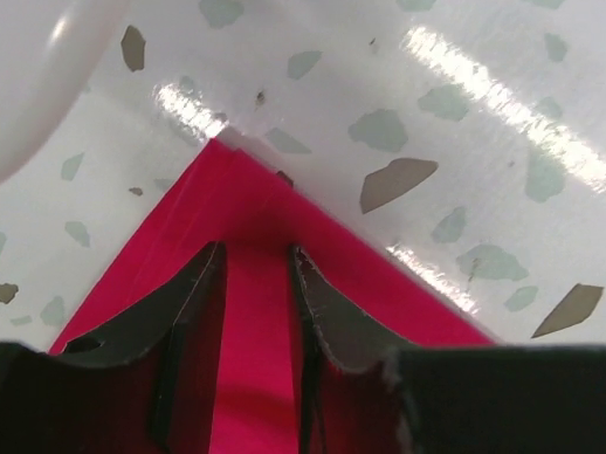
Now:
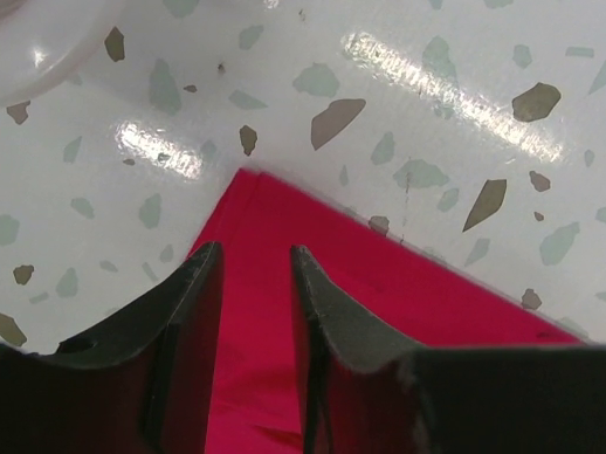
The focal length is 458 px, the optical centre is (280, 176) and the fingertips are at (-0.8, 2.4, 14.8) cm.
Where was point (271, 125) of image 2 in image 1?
[313, 176]
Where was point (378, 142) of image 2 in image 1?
[445, 216]
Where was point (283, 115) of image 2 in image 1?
[330, 166]
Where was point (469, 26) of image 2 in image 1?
[597, 89]
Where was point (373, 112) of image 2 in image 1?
[445, 180]
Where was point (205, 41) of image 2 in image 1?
[245, 62]
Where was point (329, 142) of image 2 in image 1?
[382, 206]
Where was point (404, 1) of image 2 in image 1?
[513, 46]
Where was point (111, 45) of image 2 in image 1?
[129, 49]
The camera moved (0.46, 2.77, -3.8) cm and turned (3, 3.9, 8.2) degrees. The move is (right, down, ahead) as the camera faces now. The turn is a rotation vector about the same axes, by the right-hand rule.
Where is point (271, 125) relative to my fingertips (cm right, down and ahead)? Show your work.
In image 1: (313, 176)
Lens distortion: small
With the camera's turn undone = (313, 176) rotated by (-3, -3.9, -8.2) degrees = (283, 197)
Shift in y = 197 - 125 = 72 px
Pixels from centre = 197 - 176 = 21 px
Depth = (focal length · move down - pixels from centre · move ahead) / shift = (458 · 2.77 - 21 · (-3.8)) / 72 = (1268.66 - (-79.8)) / 72 = 1348.46 / 72 = 18.7 cm
Right of the camera = (x - centre x) · depth / focal length = (271 - 280) · 18.7 / 458 = -0.4 cm
Down from the camera = (y - centre y) · depth / focal length = (125 - 176) · 18.7 / 458 = -2.1 cm
From the fingertips = (right, down, depth) - fingertips = (-0.4, -2.1, 18.7) - (-0.8, 2.4, 14.8) = (0.4, -4.5, 3.9) cm
Between the fingers? no
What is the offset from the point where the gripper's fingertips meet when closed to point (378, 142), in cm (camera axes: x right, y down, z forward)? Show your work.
In image 1: (445, 216)
Lens distortion: small
With the camera's turn undone = (445, 216) rotated by (-3, -3.9, -8.2) degrees = (417, 218)
Shift in y = 218 - 142 = 76 px
Pixels from centre = 218 - 176 = 42 px
Depth = (focal length · move down - pixels from centre · move ahead) / shift = (458 · 2.77 - 42 · (-3.8)) / 76 = (1268.66 - (-159.6)) / 76 = 1428.26 / 76 = 18.8 cm
Right of the camera = (x - centre x) · depth / focal length = (378 - 280) · 18.8 / 458 = 4.0 cm
Down from the camera = (y - centre y) · depth / focal length = (142 - 176) · 18.8 / 458 = -1.4 cm
From the fingertips = (right, down, depth) - fingertips = (4.0, -1.4, 18.8) - (-0.8, 2.4, 14.8) = (4.8, -3.8, 4.0) cm
Between the fingers? no
